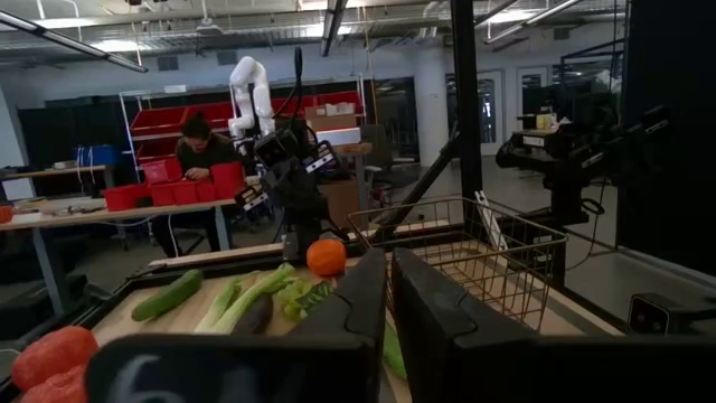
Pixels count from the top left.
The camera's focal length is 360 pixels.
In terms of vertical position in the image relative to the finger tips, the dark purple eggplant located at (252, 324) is further down.
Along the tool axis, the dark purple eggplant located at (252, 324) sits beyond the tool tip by 30.7 cm.
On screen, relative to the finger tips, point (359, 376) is lower.
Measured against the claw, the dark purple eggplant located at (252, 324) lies left.
